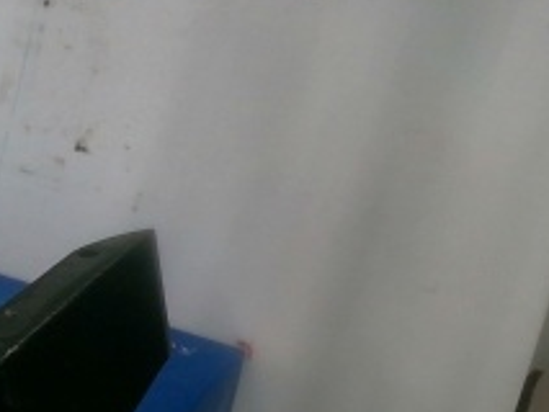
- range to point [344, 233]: 0.288m
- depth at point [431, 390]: 0.281m
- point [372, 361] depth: 0.287m
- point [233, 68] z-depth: 0.298m
